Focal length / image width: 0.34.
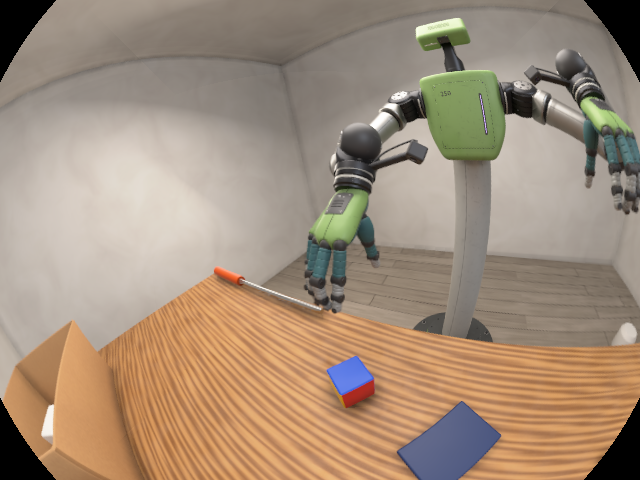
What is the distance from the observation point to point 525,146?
42.61 inches

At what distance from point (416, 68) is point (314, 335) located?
2.13 m

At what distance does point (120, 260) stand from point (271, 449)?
5.194 ft

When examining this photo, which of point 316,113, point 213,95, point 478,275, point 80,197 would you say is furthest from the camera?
point 316,113

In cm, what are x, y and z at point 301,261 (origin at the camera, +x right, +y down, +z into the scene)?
(-21.4, 24.8, 247.0)

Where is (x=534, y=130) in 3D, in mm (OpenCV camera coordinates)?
(1776, -906, 964)

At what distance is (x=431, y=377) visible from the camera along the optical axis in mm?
282

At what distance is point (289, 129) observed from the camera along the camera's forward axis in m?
2.29

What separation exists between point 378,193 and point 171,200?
1927mm

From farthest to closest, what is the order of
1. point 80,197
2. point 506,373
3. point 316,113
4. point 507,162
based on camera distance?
1. point 316,113
2. point 507,162
3. point 80,197
4. point 506,373

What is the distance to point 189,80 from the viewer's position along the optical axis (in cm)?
125.3

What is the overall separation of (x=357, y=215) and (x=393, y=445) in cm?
34.1

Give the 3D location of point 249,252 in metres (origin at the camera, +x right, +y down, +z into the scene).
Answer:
(-0.685, 0.121, 2.009)

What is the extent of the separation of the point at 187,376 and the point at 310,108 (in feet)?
8.31

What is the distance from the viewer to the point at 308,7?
96.3 centimetres

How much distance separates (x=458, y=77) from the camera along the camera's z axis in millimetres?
426

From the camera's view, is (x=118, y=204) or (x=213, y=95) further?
(x=213, y=95)

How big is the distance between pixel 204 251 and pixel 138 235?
589mm

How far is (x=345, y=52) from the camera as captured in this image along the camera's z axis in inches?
62.47

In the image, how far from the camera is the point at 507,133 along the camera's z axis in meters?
1.15

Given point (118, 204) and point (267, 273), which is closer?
point (118, 204)

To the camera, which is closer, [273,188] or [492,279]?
[492,279]

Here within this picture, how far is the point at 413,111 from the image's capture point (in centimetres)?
61.6
